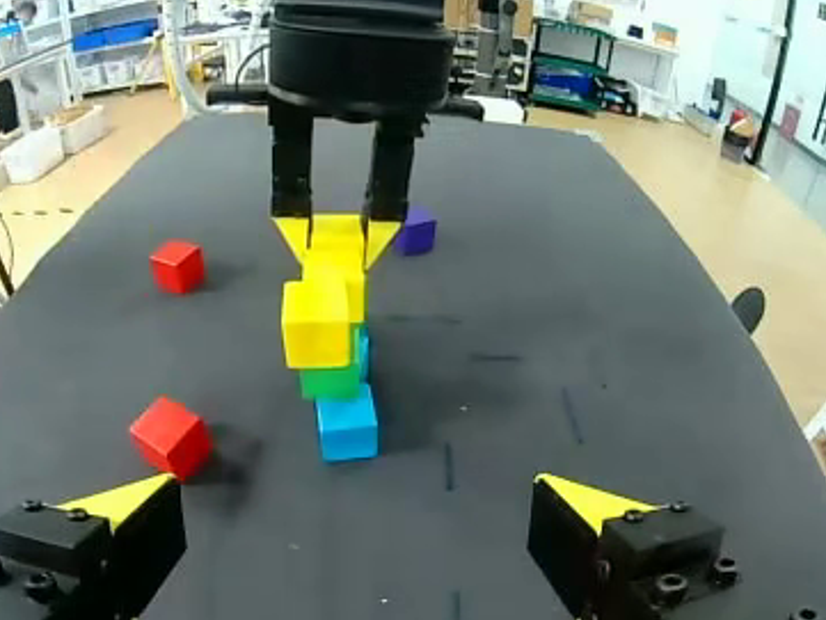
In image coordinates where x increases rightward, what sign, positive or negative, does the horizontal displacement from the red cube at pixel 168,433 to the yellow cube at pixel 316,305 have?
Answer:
positive
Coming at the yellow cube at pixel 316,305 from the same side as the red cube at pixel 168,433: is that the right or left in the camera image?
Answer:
left
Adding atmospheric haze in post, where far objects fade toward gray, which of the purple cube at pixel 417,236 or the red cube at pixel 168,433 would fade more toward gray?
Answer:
the purple cube
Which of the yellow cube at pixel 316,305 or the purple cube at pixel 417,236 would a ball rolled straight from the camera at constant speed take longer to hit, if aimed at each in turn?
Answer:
the purple cube
